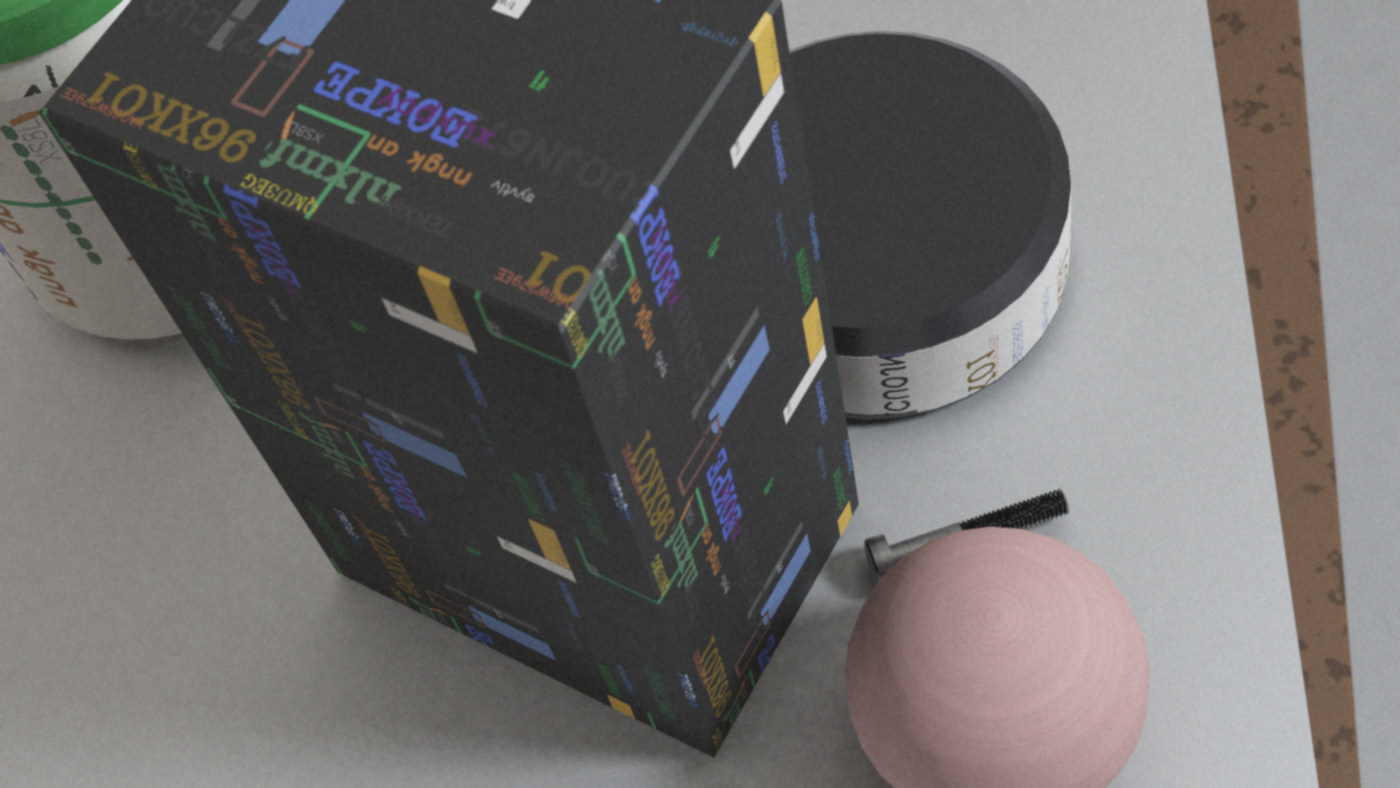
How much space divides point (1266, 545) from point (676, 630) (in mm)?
134

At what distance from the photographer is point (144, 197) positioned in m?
0.33

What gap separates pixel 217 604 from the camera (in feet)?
1.53

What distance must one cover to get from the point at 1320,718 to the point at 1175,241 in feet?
0.72

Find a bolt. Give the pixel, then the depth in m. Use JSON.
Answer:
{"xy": [1000, 518], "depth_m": 0.442}

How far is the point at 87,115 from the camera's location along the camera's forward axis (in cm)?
32.2

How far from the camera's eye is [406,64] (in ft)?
1.04

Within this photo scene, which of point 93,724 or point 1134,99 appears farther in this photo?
point 1134,99

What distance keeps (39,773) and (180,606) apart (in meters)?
0.04

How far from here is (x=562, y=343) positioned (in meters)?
0.29

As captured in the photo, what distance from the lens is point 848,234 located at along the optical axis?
44.9cm

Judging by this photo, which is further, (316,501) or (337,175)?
(316,501)

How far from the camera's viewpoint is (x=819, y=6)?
0.53 m

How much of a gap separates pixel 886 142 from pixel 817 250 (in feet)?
0.31

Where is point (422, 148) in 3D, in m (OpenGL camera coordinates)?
(-0.040, 0.036, -0.310)

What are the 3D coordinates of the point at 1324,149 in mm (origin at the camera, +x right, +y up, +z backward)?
(484, 190, -1659)

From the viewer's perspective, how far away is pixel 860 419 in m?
0.47

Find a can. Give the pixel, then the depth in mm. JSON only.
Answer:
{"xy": [930, 215], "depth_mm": 449}

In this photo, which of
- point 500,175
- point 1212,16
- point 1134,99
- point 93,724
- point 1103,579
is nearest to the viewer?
point 500,175
